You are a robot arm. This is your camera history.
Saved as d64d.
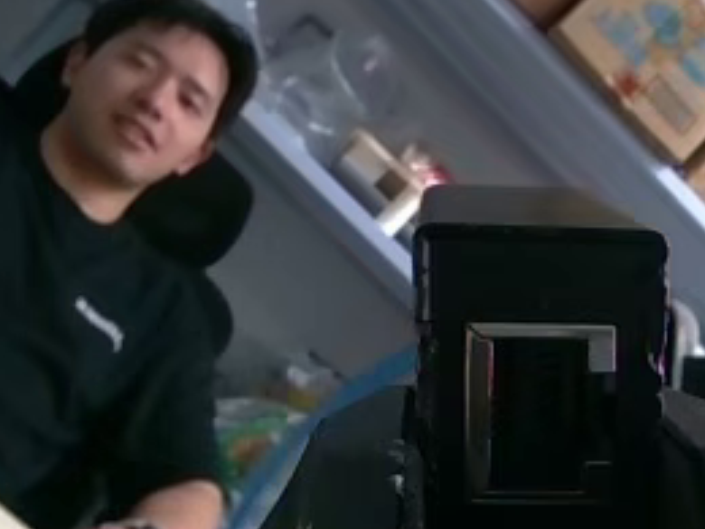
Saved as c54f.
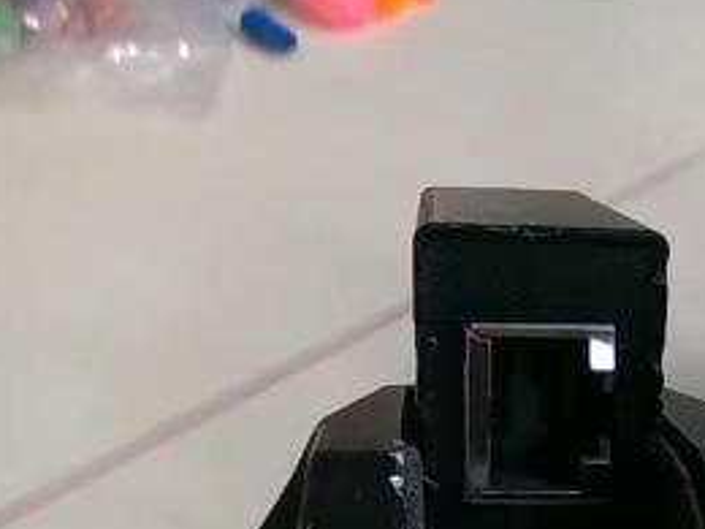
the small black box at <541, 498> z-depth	0.081 m
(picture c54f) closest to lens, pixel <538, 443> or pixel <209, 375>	Pixel <538, 443>
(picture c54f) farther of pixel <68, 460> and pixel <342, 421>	Pixel <68, 460>
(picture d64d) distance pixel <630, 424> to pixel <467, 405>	0.014 m
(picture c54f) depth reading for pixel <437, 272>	0.084 m
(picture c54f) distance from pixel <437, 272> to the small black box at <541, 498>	0.019 m
